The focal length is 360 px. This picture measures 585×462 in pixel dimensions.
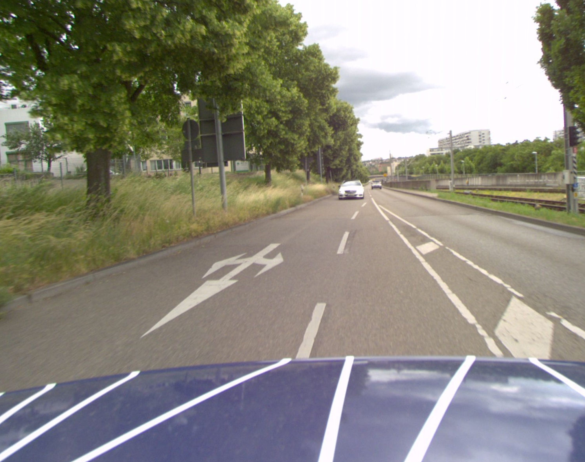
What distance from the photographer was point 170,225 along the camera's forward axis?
9.20m

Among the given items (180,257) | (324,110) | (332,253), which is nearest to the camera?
(332,253)

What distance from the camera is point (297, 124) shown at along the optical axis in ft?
68.6

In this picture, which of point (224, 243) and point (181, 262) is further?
point (224, 243)

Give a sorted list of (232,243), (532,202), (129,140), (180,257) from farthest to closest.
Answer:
(532,202) > (232,243) > (180,257) > (129,140)

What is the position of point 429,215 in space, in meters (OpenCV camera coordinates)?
(5.57, -0.59, 13.75)

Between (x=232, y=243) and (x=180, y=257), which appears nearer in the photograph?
(x=180, y=257)

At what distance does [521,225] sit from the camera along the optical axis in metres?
9.98

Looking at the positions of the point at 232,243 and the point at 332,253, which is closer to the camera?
the point at 332,253

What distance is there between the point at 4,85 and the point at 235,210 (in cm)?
814

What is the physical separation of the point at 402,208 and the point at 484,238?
929 centimetres

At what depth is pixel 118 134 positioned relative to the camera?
22.6 ft

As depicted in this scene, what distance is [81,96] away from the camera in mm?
6828

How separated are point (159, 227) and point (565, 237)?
32.4 feet

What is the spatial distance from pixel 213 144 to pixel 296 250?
310 inches

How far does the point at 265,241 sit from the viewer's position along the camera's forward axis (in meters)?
9.94

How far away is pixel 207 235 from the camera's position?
10.5 metres

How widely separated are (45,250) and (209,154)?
8560 mm

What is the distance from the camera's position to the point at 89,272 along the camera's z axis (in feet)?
23.3

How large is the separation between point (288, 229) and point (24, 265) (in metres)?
7.18

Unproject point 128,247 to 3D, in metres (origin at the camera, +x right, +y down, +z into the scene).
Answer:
(-3.32, 0.28, 8.30)

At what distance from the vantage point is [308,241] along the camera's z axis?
31.5ft

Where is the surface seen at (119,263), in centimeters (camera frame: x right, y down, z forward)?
(-321, 56, 767)
